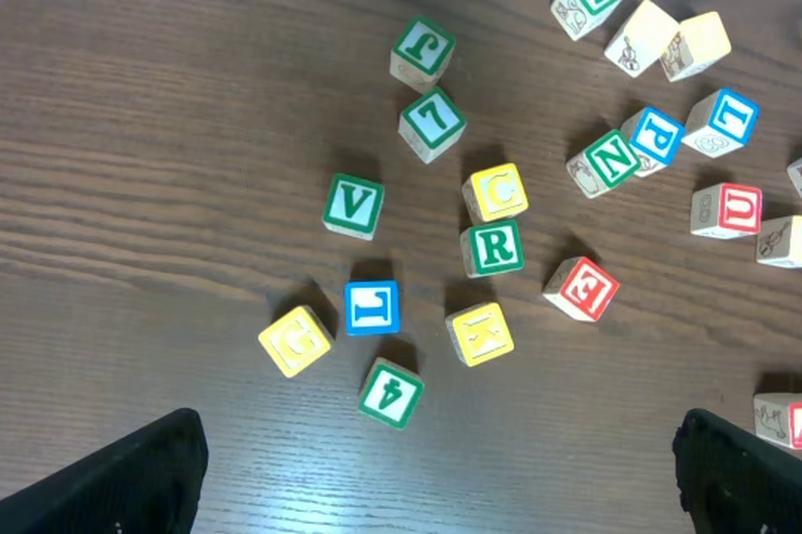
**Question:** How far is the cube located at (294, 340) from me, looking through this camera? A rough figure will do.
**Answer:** 11 in

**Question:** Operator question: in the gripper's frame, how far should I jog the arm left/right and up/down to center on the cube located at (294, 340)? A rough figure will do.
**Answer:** left by 3 in; down by 3 in

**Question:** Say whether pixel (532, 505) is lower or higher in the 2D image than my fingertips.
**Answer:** lower

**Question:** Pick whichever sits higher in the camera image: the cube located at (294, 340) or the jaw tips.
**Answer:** the cube located at (294, 340)

